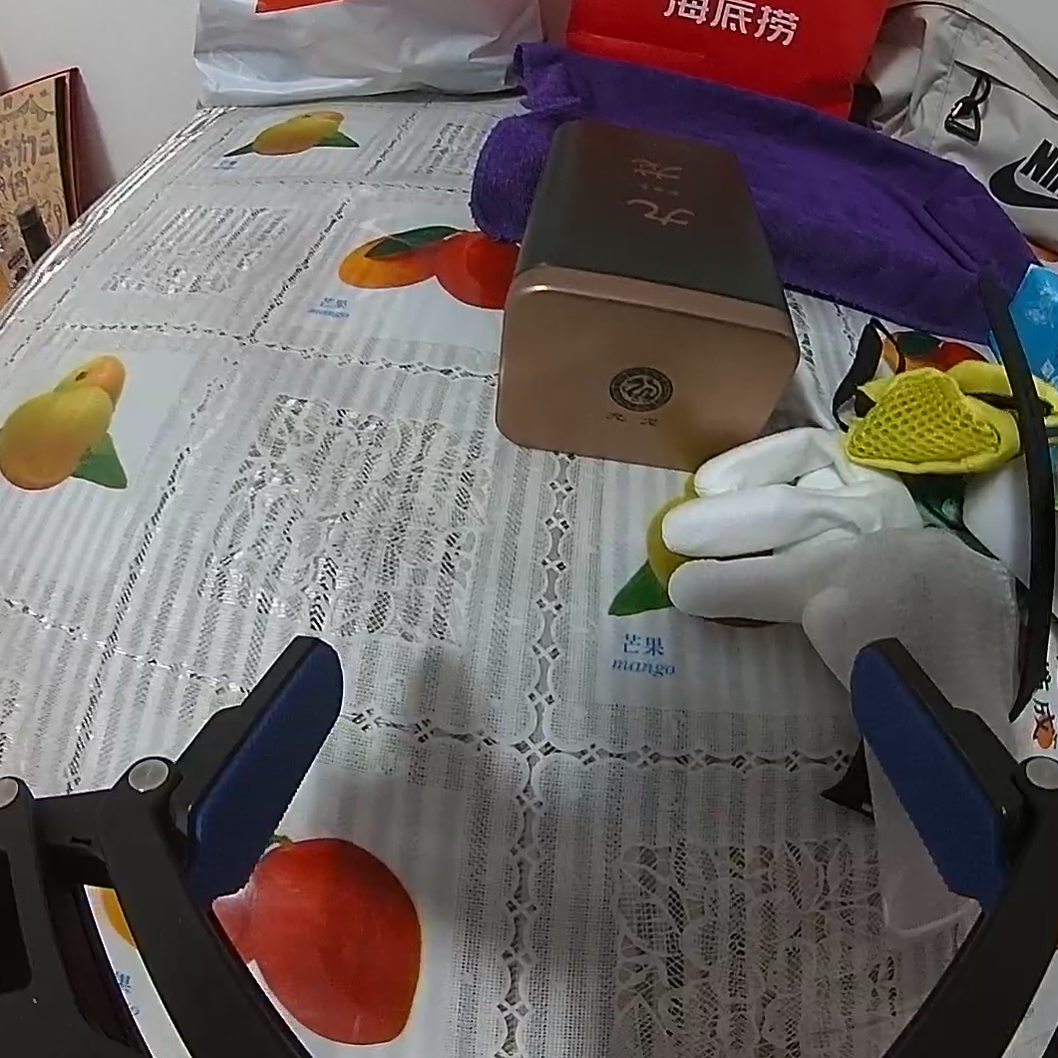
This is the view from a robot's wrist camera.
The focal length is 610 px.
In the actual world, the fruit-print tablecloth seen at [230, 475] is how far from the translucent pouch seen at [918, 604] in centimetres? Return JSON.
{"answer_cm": 20.1}
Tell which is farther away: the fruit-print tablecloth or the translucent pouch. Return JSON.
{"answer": "fruit-print tablecloth"}
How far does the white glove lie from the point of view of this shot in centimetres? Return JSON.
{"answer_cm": 16.7}
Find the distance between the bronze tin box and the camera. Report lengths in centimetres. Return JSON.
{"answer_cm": 15.7}
